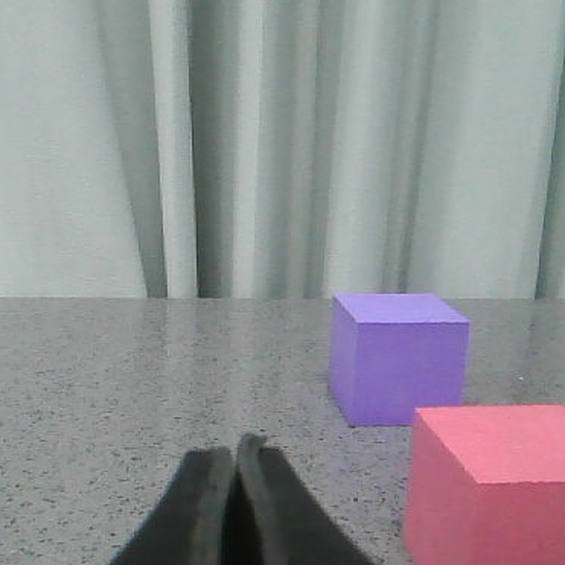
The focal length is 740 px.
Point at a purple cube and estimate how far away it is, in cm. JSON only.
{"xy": [398, 354], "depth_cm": 39.8}
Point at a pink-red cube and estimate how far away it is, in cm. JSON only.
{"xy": [527, 518], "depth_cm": 23.7}
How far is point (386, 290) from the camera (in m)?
0.70
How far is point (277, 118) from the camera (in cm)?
63.8
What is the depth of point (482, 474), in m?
0.24
